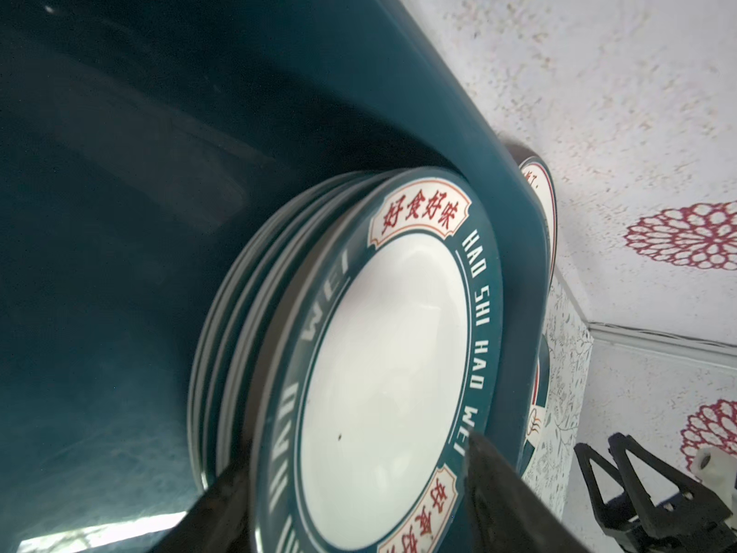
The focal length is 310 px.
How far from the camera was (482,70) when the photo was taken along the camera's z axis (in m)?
0.26

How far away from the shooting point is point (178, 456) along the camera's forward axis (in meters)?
0.12

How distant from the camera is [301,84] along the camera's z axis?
0.362 ft

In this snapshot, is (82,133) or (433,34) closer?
(82,133)

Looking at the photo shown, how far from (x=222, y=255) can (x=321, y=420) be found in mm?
71

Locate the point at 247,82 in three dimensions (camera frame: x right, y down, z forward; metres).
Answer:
(-0.044, -0.066, 0.111)

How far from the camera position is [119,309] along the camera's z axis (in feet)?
0.34

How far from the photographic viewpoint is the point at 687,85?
0.729ft

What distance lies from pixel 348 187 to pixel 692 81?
0.906ft

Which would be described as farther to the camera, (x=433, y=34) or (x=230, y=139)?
(x=433, y=34)

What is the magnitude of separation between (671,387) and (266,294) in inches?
37.53

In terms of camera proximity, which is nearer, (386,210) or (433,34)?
(386,210)

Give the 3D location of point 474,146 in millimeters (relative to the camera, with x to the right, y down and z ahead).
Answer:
(46, -53, 133)

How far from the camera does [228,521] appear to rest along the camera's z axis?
6.7cm

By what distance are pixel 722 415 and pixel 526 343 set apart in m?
0.78

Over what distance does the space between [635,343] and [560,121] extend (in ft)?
2.32

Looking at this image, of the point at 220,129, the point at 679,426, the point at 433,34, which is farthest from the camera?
the point at 679,426

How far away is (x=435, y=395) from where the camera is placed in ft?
0.57

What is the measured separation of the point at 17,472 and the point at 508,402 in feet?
0.75

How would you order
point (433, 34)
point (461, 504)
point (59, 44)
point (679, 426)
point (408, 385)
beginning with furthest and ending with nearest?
point (679, 426) → point (433, 34) → point (461, 504) → point (408, 385) → point (59, 44)

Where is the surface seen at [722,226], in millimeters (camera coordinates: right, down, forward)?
(394, -52, 344)

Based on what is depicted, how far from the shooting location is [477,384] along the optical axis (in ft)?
0.66

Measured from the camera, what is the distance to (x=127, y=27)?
0.303 ft
